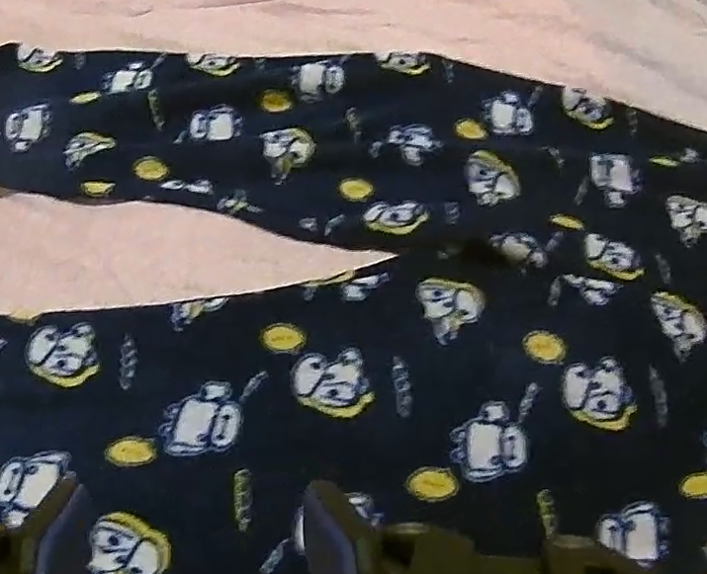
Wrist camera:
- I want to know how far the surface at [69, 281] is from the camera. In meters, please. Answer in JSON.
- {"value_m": 0.584}
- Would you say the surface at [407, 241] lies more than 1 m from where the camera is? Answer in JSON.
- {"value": false}
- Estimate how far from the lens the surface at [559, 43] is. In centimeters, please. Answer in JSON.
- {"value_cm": 81.8}
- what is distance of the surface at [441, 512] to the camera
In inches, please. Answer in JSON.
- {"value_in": 18.1}
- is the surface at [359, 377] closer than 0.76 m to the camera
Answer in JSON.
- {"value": true}
